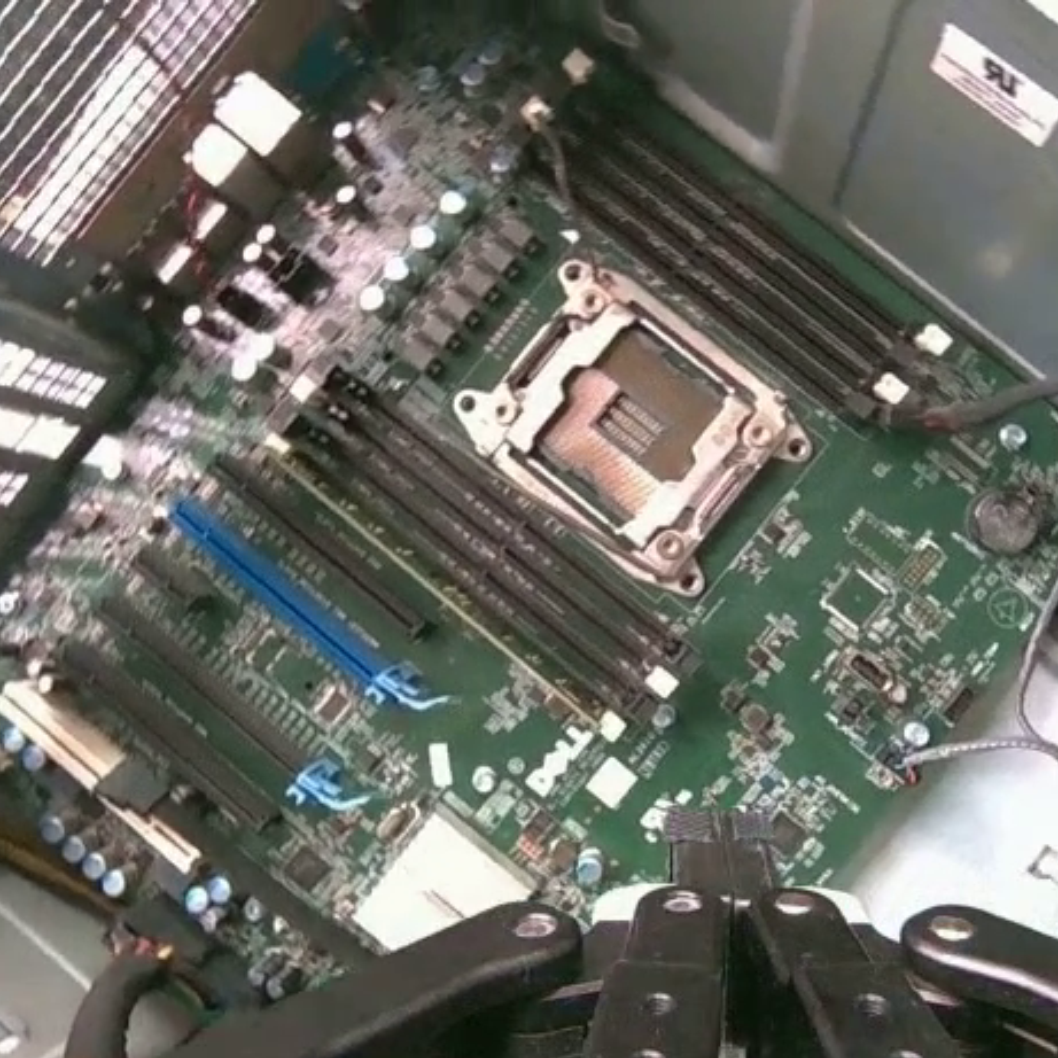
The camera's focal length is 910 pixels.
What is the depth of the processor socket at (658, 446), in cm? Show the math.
True size ≈ 8.5 cm
Edge pixels: (529, 345), (731, 503)
Apparent size = √((731 - 529)² + (503 - 345)²) = 256 px
Depth = focal length × true size / apparent size = 910 × 8.5 / 256 = 30.2 cm
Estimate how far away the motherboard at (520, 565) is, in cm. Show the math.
True size ≈ 31.0 cm
Edge pixels: (236, 949), (790, 203)
Apparent size = √((790 - 236)² + (949 - 203)²) = 929 px
Depth = focal length × true size / apparent size = 910 × 31.0 / 929 = 30.4 cm
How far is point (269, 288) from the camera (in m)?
0.305
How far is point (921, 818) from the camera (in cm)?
29.9
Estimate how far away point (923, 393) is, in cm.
28.9
